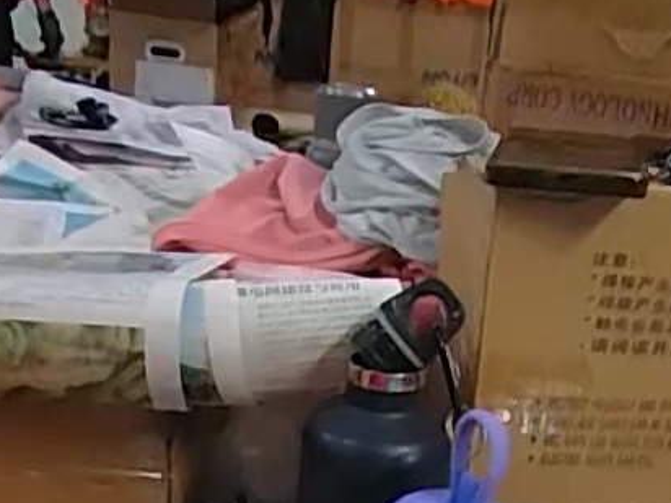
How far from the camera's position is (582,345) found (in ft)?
1.665

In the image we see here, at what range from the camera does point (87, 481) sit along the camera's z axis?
54.4cm

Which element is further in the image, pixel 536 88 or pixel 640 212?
pixel 536 88

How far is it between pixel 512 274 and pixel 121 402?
0.199m

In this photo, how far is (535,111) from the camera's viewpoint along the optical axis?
2.628 ft

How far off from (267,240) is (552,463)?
26.1 cm

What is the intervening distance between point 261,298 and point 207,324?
0.095 feet

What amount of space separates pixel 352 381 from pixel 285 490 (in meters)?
0.280

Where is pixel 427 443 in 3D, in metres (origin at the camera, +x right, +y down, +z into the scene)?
(0.041, 0.085, 0.430)

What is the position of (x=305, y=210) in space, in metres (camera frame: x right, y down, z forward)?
(-0.019, -0.028, 0.710)

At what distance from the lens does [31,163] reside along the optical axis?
98.9 cm

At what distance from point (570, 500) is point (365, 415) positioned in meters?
0.160

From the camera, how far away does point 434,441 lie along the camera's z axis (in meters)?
0.432

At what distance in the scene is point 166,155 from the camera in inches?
50.10

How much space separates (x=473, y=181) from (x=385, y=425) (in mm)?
213

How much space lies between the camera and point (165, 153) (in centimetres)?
128.2

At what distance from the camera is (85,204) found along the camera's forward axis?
37.66 inches

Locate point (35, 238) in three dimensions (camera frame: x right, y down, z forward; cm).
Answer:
(-25.1, -0.9, 88.8)

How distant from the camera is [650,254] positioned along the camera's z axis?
19.47 inches
